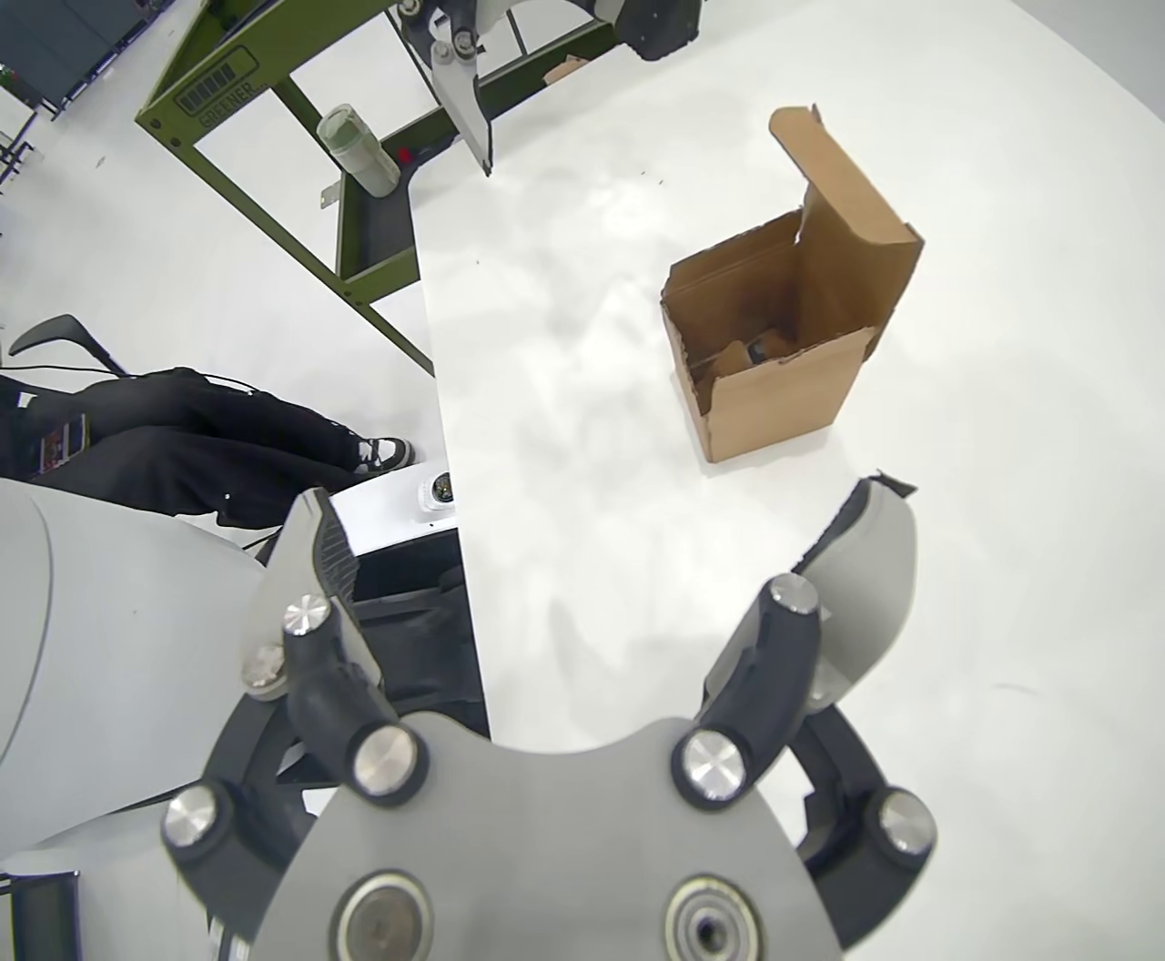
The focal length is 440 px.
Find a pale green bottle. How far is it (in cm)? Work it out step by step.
Location: (357, 150)
Endpoints: (340, 167), (377, 139)
Size in the image = sqrt((377 - 340)**2 + (167 - 139)**2) = 46 px
Real size ~ 8.2 cm
Distance from the camera = focal length * real size / size in the image = 440 * 8.2 / 46 = 78.4 cm
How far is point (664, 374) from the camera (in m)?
0.331
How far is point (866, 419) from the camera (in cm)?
26.9
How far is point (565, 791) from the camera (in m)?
0.057
